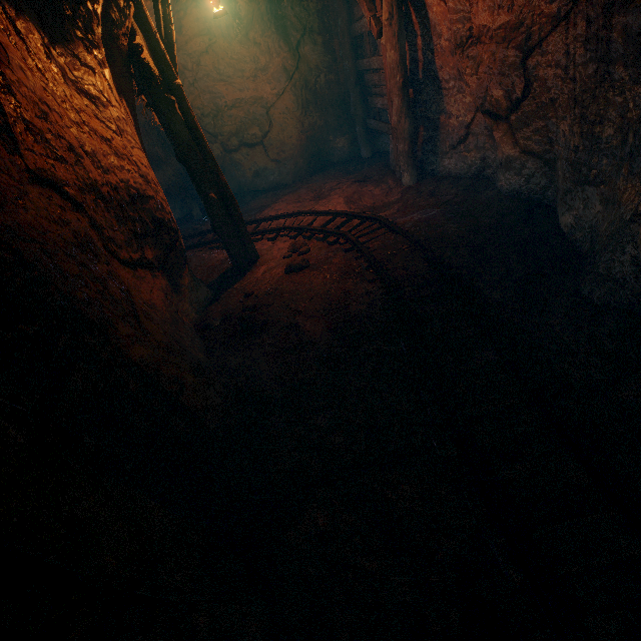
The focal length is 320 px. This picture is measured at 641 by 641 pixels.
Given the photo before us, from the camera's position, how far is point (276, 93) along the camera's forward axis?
881 centimetres

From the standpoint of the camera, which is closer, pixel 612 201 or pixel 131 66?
pixel 612 201

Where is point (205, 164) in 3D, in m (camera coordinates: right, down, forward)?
(-1.89, -2.57, 5.29)

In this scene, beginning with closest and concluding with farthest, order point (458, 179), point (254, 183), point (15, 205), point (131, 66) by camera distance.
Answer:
point (15, 205) → point (131, 66) → point (458, 179) → point (254, 183)

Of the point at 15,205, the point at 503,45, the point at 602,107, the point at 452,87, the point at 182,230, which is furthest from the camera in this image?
the point at 182,230

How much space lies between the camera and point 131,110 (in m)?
4.34

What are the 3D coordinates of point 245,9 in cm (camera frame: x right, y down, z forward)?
(-173, -722, 744)

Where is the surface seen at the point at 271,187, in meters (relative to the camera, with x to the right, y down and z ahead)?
(-1.56, -4.25, 10.27)

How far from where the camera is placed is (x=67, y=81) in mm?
3059

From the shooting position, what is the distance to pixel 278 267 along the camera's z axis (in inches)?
229

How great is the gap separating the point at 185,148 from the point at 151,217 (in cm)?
165

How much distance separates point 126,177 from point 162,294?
1.37 metres

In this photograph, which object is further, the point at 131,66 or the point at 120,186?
the point at 131,66

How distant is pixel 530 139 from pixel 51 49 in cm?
584

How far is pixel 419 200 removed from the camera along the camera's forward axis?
663 cm

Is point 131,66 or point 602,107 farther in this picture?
point 131,66

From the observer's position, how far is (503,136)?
16.8 feet

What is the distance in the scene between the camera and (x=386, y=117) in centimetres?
946

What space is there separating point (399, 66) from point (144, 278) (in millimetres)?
5907

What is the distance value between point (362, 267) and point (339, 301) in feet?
2.72

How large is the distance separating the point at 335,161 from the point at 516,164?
6390mm

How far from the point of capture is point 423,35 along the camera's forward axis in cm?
603

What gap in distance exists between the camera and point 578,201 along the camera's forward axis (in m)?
4.09
